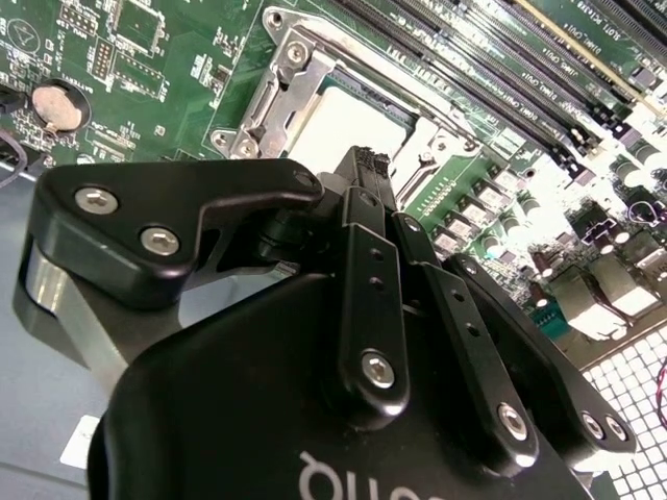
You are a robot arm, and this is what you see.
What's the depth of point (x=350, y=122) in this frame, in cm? I'd estimate 17.1 centimetres.
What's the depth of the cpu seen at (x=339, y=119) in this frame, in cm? I'd estimate 17.1 centimetres.
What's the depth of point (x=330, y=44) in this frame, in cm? I'd estimate 15.8 centimetres.
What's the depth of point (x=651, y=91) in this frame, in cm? I'd estimate 16.2 centimetres.
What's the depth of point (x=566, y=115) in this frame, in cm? I'd estimate 16.6 centimetres.
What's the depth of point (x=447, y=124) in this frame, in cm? I'd estimate 17.5 centimetres.
